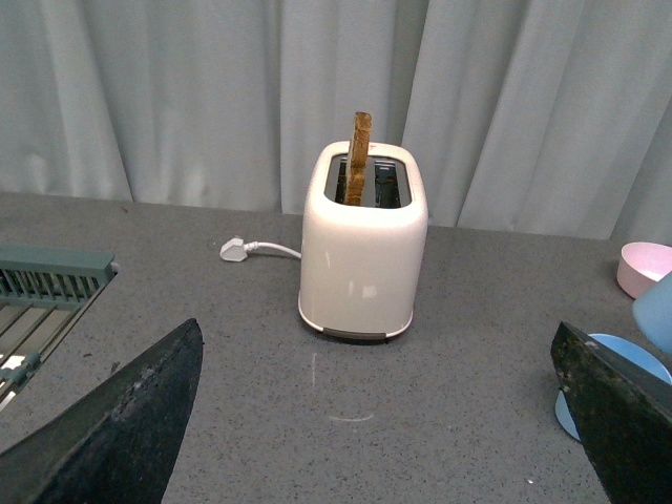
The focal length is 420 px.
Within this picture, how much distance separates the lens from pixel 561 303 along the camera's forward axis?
570mm

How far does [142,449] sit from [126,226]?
677 mm

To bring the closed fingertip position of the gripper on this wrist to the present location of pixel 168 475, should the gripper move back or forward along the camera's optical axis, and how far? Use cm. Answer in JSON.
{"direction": "back", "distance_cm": 1.7}

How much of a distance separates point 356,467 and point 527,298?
13.81 inches

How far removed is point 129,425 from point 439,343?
1.495 feet

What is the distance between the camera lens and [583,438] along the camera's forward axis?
0.088m

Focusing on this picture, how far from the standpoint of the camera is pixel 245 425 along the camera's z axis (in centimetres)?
38.8

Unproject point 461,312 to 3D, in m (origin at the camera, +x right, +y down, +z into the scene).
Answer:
(0.163, 0.070, 0.542)

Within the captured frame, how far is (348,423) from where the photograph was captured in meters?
0.395

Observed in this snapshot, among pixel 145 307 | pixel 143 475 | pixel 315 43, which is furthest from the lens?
pixel 315 43

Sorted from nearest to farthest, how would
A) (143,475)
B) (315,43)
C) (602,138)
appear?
(143,475), (315,43), (602,138)

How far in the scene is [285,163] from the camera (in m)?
0.670

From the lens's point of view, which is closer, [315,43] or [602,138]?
[315,43]

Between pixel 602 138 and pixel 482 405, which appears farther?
pixel 602 138

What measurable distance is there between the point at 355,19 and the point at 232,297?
400mm

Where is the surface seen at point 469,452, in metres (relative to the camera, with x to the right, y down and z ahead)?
(0.123, 0.177, 0.380)

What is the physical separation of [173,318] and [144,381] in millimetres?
455

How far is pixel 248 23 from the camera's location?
1.885ft

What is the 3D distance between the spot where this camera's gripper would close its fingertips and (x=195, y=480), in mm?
318

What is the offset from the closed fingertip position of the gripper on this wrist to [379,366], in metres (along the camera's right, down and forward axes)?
(0.038, 0.100, 0.355)

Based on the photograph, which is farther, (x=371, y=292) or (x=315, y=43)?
(x=315, y=43)

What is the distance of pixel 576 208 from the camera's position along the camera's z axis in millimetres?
696

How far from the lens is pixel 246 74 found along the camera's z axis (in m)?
0.611

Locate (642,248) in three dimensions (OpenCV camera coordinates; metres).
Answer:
(0.474, -0.015, 0.642)

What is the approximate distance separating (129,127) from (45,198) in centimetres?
22.0

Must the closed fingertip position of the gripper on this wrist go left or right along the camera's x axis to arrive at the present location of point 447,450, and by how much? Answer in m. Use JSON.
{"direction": "right", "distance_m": 0.092}

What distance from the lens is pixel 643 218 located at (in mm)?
706
